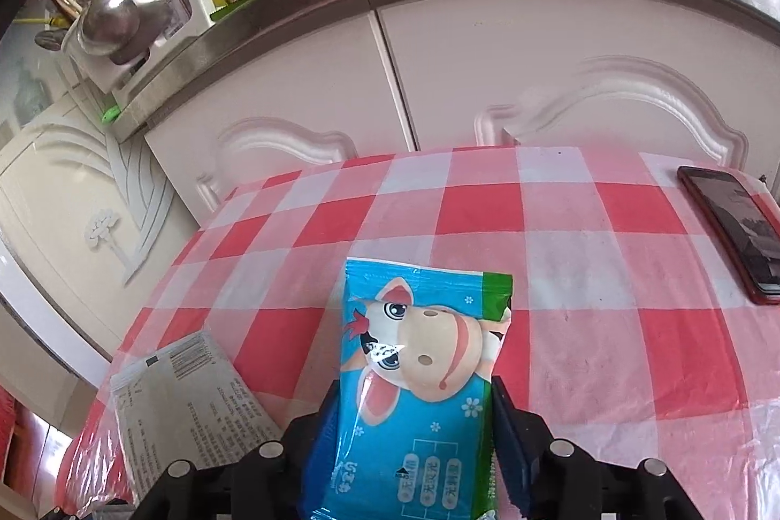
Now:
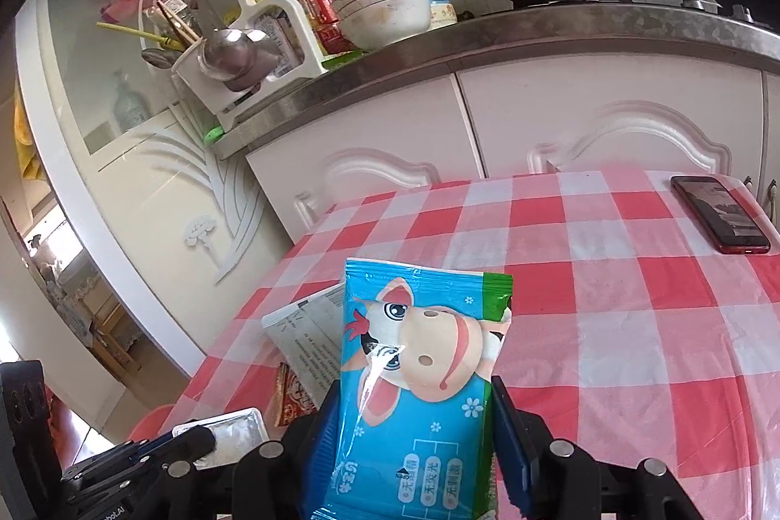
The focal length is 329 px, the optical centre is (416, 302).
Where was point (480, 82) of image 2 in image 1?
[408, 19]
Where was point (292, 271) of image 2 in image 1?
[174, 285]
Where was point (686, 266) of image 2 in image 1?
[708, 326]
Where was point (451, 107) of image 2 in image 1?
[371, 55]
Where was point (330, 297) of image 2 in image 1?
[177, 355]
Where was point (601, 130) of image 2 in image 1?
[582, 92]
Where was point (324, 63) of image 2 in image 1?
[213, 16]
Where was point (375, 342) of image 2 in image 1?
moved
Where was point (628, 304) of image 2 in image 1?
[619, 405]
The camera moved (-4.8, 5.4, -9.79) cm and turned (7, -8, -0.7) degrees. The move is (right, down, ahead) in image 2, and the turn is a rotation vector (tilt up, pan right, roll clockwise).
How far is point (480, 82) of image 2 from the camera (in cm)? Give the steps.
Same point in image 1: (408, 19)
Lens distortion: too large to triangulate
Estimated depth ≈ 31.5 cm
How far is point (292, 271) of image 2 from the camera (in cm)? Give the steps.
Same point in image 1: (174, 285)
Lens distortion: too large to triangulate
Estimated depth ≈ 39.2 cm
